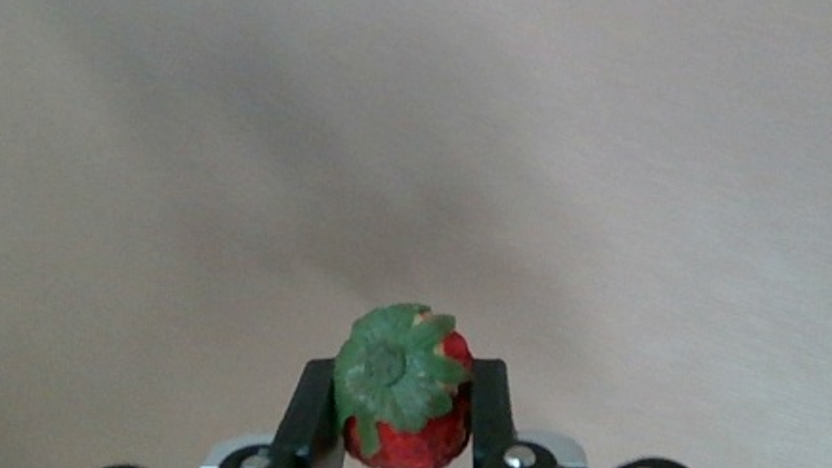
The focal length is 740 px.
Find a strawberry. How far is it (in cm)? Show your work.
Pixel: (401, 373)
Edge pixels: (334, 389), (468, 389)
Apparent size = 468 - 334 = 134 px
Actual size: about 2.6 cm
Distance = focal length * actual size / apparent size = 740 * 2.6 / 134 = 14.4 cm
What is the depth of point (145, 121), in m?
0.236
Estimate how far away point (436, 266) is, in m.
0.221
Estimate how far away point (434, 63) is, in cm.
22.6
